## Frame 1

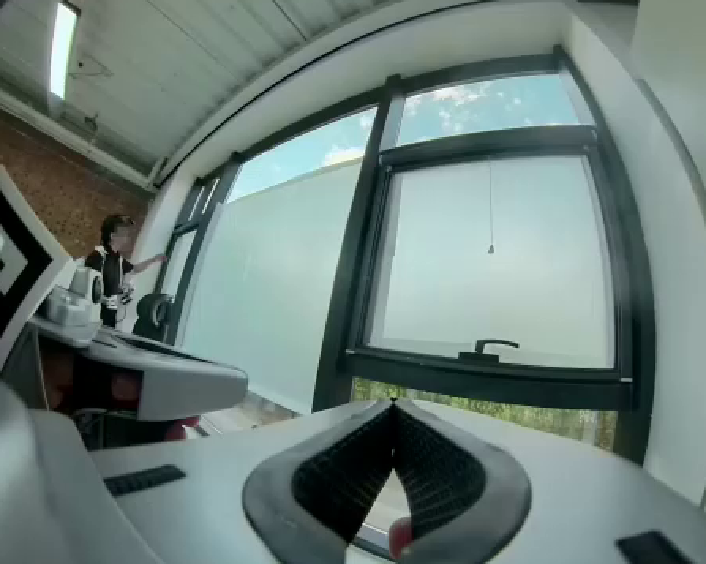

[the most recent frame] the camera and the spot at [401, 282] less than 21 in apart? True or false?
false
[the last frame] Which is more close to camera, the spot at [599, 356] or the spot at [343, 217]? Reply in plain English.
The spot at [599, 356], by the look of it.
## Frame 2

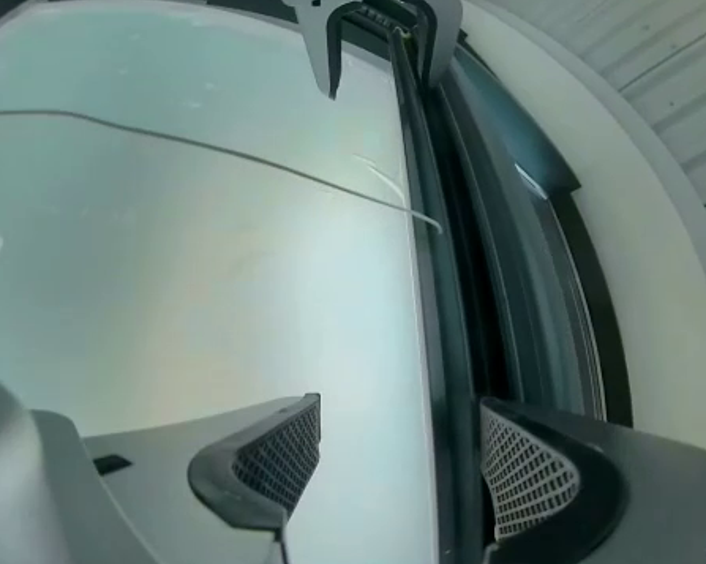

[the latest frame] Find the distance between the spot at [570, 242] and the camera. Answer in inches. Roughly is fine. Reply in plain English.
Estimated at 22 in.
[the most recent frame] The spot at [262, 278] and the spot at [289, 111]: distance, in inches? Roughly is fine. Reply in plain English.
Around 7 in.
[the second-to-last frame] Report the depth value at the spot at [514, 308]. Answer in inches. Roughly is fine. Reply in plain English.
It's 24 in away.
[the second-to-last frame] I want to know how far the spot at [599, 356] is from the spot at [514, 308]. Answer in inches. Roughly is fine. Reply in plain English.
Looks like 11 in.
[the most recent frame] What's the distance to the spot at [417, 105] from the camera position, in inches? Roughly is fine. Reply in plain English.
Approximately 7 in.
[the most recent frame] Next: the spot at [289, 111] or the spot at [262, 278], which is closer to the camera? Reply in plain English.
Going with the spot at [262, 278].
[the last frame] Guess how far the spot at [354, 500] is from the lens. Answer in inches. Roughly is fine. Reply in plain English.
The camera is 5 in from the spot at [354, 500].
